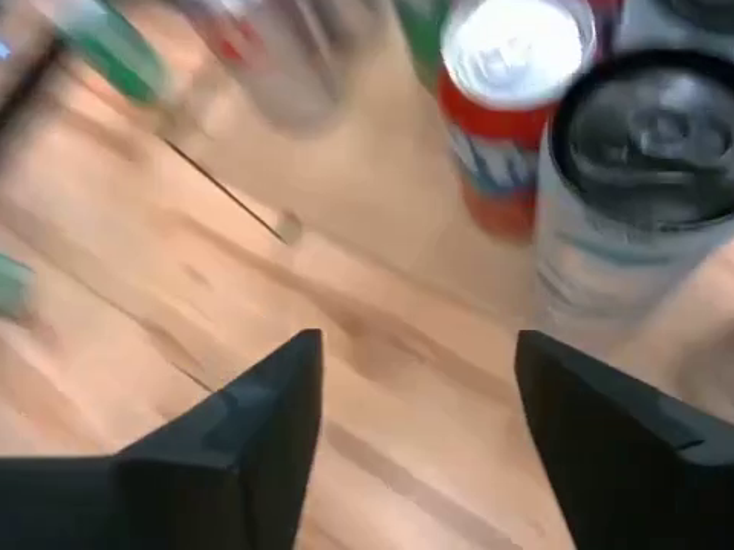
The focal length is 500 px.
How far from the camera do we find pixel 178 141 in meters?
0.34

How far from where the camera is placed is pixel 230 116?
1.092 feet

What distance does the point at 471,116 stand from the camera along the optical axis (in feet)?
0.57

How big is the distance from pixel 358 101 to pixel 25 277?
0.43 meters

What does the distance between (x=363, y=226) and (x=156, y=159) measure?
33.6cm

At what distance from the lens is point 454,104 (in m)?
0.18

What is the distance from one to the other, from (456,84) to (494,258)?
115 millimetres

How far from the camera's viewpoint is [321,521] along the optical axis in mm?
389

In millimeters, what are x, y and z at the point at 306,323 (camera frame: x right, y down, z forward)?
(-52, 42, 436)

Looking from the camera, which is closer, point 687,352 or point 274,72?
point 687,352

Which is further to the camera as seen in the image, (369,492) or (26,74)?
(26,74)

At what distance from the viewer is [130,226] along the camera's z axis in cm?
51.1

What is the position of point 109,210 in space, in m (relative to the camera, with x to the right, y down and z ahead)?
(-0.267, -0.068, 0.524)

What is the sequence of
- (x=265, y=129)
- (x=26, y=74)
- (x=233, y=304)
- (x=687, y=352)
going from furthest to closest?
1. (x=26, y=74)
2. (x=233, y=304)
3. (x=265, y=129)
4. (x=687, y=352)

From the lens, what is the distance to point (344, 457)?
0.40 metres

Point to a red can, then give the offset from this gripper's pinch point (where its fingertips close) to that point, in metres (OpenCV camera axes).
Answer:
(511, 92), offset (0.032, -0.076, 0.048)

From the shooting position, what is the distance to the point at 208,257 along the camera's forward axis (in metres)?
0.48

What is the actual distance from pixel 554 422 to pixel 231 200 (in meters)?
0.45
